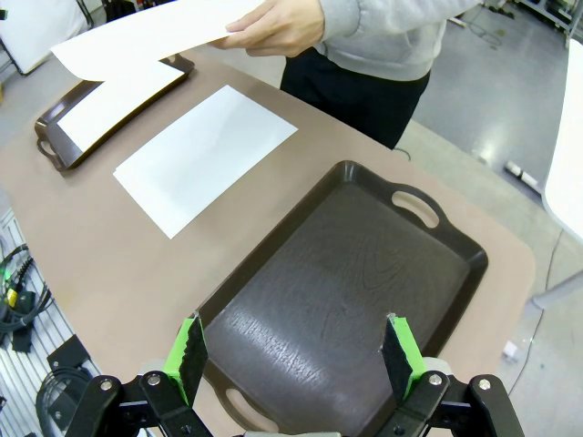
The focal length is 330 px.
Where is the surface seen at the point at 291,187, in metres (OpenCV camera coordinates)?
(-0.003, -0.066, 0.537)

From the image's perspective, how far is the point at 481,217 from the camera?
503 millimetres

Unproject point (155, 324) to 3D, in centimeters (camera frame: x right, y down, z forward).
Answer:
(-20.4, 14.3, 44.1)

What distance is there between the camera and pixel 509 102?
6.350ft

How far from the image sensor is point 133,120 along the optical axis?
0.63 m

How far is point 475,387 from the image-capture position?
8.3cm

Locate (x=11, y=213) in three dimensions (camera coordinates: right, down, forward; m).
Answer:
(-0.809, -0.040, 0.690)

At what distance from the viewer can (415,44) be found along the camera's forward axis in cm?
54.3

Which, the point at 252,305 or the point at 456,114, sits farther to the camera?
the point at 456,114

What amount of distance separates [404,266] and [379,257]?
39 mm

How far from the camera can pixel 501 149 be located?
1723mm

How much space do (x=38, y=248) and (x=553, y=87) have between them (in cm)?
346.9

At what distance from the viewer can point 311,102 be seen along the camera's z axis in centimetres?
81.7

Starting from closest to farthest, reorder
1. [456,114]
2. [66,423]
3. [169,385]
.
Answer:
[169,385], [66,423], [456,114]

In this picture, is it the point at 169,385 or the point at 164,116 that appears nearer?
the point at 169,385

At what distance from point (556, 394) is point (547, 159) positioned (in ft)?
4.86

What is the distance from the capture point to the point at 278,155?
56.9 cm

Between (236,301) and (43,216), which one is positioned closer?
(236,301)

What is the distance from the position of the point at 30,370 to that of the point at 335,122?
861mm

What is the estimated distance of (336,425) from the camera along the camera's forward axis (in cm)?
36.9

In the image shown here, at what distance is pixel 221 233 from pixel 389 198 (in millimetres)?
269

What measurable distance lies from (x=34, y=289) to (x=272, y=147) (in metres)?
0.66

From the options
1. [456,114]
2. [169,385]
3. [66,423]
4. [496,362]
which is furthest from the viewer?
[456,114]
